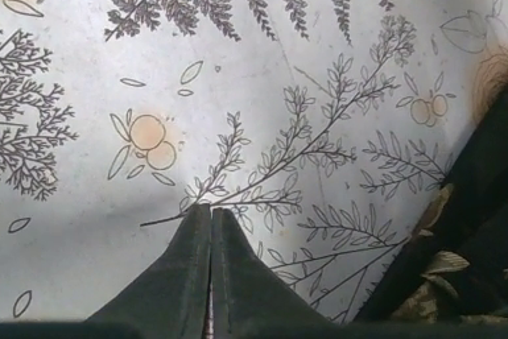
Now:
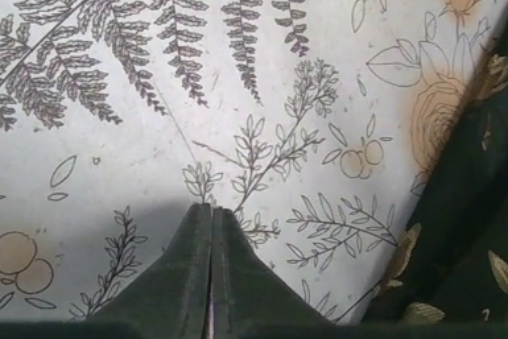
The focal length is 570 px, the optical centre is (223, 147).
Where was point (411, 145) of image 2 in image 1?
[471, 105]
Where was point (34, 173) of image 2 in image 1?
[170, 70]
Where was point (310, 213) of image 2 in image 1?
[382, 147]
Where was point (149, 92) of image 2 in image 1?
[264, 19]
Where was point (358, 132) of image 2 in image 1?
[428, 85]
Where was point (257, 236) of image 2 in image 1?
[337, 159]
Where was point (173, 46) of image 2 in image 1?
out of view
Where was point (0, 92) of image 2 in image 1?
out of view
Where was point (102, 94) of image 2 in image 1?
[227, 14]
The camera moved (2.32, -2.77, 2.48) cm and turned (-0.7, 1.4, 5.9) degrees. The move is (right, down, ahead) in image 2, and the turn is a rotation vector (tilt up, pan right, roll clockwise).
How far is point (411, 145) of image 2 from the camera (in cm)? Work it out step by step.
In image 1: (471, 105)
Lens distortion: small
With the camera's turn undone = (471, 105) rotated by (0.7, -1.4, -5.9) degrees = (449, 74)
Disparity in y = 74 - 145 = -71 px
Pixels from centre = 74 - 147 = -73 px
Depth = (focal length * move down - pixels from centre * move ahead) / disparity = (570 * (-2.77) - (-73) * 2.48) / (-71) = (-1578.9 - (-181.04)) / (-71) = -1397.86 / (-71) = 19.7 cm
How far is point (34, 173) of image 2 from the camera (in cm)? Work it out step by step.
In image 1: (170, 70)
Lens distortion: small
With the camera's turn undone = (170, 70) rotated by (0.7, -1.4, -5.9) degrees = (148, 69)
Disparity in x = 148 - 34 = 114 px
Pixels from centre = 148 - 223 = -75 px
Depth = (focal length * move right - pixels from centre * move ahead) / disparity = (570 * 2.32 - (-75) * 2.48) / 114 = (1322.4 - (-186)) / 114 = 1508.4 / 114 = 13.2 cm
